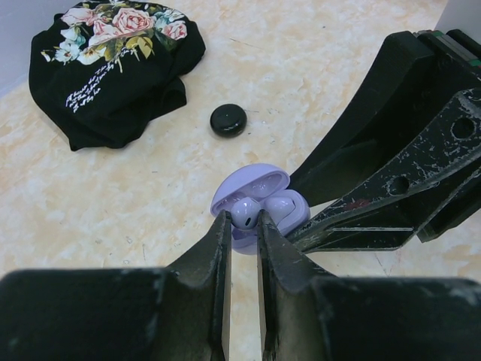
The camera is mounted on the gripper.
- Judging by the image, how wide do you think the black round puck is? Use a full sentence.
- The breadth of the black round puck is about 4.6 centimeters.
- Say which is nearer to the lens: the lavender charging case or the soft cloth. Use a full sentence.
- Looking at the lavender charging case and the soft cloth, what sits nearer the lens is the lavender charging case.
